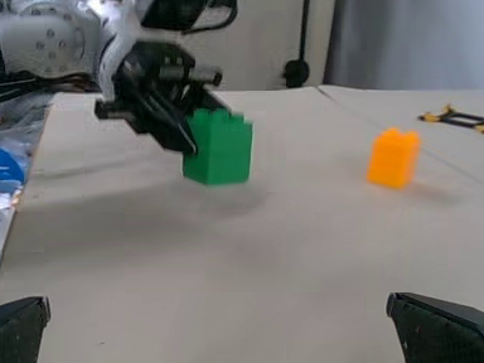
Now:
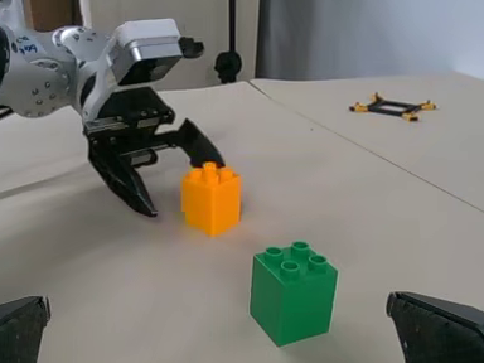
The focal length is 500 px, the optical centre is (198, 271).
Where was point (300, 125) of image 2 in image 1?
[366, 130]
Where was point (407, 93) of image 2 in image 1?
[482, 107]
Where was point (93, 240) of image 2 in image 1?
[151, 222]
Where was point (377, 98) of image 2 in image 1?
[449, 110]
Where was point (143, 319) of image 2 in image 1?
[193, 299]
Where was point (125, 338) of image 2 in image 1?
[175, 315]
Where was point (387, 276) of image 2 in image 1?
[448, 281]
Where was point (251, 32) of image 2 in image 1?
[322, 40]
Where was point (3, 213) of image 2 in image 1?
[66, 192]
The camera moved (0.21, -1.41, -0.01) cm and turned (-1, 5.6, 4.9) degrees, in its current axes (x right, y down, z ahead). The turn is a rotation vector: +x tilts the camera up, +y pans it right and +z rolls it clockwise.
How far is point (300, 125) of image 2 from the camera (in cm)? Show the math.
In image 1: (366, 130)
Lens distortion: small
Without the rotation = (366, 130) rotated by (1, -5.6, -4.9) degrees = (301, 113)
Shift in y = 113 - 125 = -12 px
Pixels from centre = 113 - 271 = -158 px
Depth = (focal length * move down - pixels from centre * move ahead) / shift = (500 * (-1.41) - (-158) * (-0.01)) / (-12) = (-705 - 1.58) / (-12) = -706.58 / (-12) = 58.9 cm
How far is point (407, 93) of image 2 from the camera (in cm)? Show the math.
In image 1: (482, 107)
Lens distortion: small
Without the rotation = (482, 107) rotated by (1, -5.6, -4.9) degrees = (408, 85)
Shift in y = 85 - 93 = -8 px, too small to triangulate
Depth ≈ 72.2 cm
